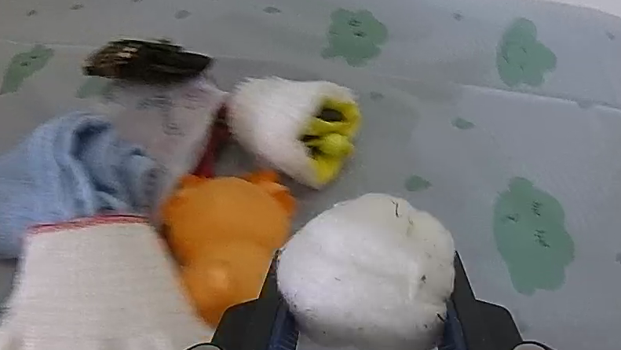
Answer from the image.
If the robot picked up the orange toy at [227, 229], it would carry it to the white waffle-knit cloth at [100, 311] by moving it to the left in the frame.
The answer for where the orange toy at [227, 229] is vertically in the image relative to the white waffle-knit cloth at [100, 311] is up.
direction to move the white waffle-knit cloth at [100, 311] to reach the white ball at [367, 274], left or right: right
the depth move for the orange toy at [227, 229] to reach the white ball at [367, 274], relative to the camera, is closer
